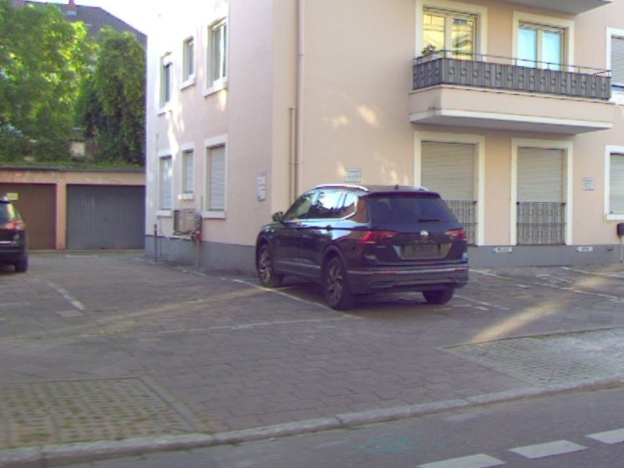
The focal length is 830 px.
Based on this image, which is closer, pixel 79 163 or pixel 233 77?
pixel 233 77

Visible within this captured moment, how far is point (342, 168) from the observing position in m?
16.0

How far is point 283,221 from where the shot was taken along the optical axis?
1321 centimetres

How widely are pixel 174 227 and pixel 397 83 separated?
635 centimetres

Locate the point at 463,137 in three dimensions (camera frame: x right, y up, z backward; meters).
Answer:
(3.21, 1.98, -17.18)

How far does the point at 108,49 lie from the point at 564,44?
1902cm

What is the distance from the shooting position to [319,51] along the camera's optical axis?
51.7 feet

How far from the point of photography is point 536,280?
548 inches

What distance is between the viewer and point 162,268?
1605 centimetres

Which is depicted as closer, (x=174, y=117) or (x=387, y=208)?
(x=387, y=208)

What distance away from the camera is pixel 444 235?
35.9 ft

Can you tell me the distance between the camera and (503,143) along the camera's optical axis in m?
17.6

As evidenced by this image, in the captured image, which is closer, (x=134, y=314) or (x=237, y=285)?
(x=134, y=314)

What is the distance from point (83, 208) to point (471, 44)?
15.1 meters

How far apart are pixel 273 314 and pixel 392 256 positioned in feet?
5.61

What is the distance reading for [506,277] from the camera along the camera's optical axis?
14252mm

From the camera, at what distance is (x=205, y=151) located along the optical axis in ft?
63.3

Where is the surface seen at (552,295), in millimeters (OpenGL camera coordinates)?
(3652, -908, -12204)

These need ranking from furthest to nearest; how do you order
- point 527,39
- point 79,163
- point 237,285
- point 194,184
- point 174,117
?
point 79,163 > point 174,117 > point 194,184 > point 527,39 > point 237,285

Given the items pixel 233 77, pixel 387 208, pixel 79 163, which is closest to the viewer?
pixel 387 208

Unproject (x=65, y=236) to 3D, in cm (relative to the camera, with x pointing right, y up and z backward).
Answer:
(-767, -6, -2743)

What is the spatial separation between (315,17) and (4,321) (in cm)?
843

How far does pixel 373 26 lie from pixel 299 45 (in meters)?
1.66
